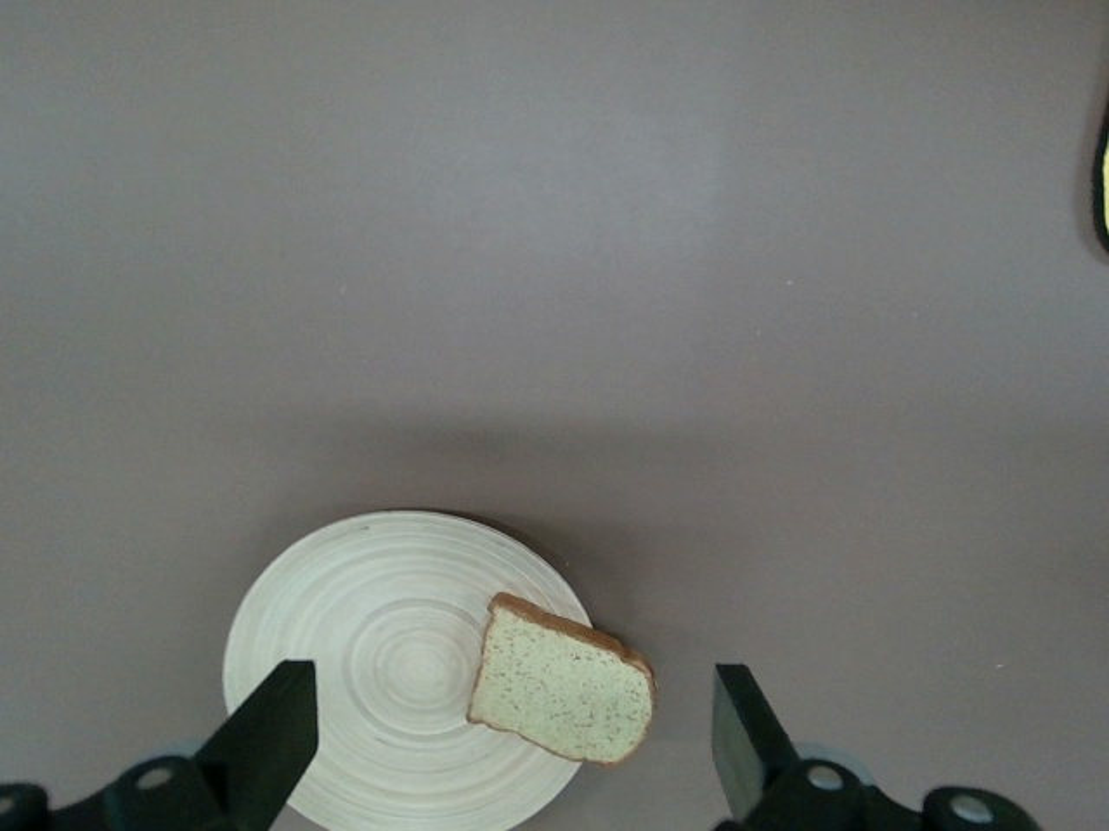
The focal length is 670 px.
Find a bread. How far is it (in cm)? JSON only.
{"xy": [560, 684], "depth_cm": 51.7}
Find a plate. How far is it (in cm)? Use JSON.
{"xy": [378, 598], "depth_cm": 54.2}
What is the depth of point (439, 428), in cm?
52.9
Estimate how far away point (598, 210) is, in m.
0.50
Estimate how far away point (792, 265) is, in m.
0.51
